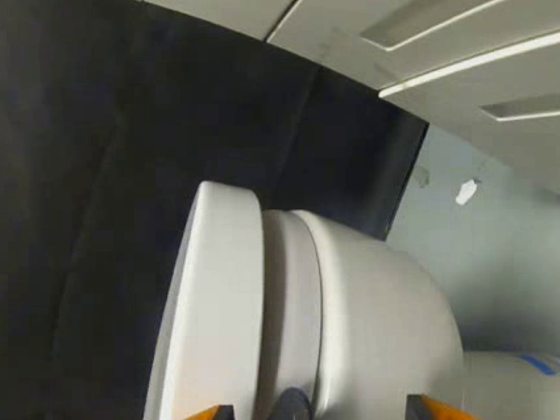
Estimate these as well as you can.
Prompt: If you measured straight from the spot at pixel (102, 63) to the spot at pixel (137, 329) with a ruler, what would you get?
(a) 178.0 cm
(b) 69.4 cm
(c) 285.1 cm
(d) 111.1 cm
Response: (b)

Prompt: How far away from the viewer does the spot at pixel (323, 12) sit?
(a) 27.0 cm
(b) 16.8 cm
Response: (a)

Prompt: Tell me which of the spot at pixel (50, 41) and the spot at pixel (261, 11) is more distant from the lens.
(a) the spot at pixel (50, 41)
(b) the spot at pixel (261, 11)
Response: (a)

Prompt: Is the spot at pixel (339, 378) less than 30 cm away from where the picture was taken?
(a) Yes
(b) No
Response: (a)

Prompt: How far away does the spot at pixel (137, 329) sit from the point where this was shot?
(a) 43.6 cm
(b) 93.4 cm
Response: (b)

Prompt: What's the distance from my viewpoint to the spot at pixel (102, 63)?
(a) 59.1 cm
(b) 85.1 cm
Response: (b)

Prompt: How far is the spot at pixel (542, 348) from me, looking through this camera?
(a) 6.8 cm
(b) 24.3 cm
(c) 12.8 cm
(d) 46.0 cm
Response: (d)

